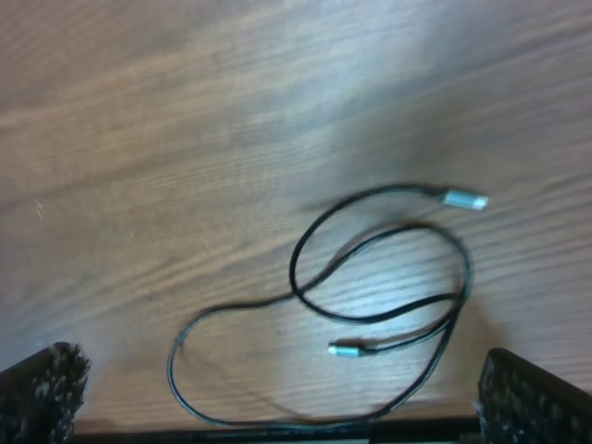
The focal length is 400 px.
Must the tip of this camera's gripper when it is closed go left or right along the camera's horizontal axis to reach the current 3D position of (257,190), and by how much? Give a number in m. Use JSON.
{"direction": "left", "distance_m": 0.029}

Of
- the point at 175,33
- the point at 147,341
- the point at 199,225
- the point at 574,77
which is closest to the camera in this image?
the point at 574,77

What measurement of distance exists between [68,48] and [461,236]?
0.338 m

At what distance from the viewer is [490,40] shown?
9.86 inches

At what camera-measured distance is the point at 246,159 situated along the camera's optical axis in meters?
0.313

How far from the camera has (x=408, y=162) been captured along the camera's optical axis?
0.288m

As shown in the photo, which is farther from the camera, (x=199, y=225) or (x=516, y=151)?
(x=199, y=225)

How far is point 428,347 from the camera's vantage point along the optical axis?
339mm

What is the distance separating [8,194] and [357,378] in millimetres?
374

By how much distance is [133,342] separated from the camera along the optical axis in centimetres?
41.1

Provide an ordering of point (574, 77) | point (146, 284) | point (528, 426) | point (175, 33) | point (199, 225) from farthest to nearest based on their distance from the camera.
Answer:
point (146, 284) → point (199, 225) → point (175, 33) → point (574, 77) → point (528, 426)

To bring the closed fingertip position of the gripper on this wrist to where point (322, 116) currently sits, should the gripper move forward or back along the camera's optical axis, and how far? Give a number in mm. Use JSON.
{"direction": "forward", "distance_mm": 194}

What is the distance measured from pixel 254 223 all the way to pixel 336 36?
154mm

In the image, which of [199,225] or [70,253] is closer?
[199,225]

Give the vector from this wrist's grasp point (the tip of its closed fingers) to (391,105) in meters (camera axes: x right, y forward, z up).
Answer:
(0.068, 0.182, 0.115)

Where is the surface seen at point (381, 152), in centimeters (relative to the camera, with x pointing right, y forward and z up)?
(6.2, 29.0, 5.0)

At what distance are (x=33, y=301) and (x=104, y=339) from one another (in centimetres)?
8.8

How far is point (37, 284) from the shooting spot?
0.411 meters

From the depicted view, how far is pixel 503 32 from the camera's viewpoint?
24.8cm

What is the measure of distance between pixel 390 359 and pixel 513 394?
0.284 metres

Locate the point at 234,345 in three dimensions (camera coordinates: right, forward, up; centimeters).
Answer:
(-5.9, 38.4, -11.9)

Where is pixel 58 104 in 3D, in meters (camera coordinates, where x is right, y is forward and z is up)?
(-0.200, 0.329, 0.099)

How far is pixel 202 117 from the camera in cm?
30.8

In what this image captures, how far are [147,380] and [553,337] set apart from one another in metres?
0.387

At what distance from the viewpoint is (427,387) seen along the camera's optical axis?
0.354 metres

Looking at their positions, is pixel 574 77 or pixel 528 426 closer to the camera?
pixel 528 426

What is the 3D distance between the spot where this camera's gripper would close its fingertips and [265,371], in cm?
31.4
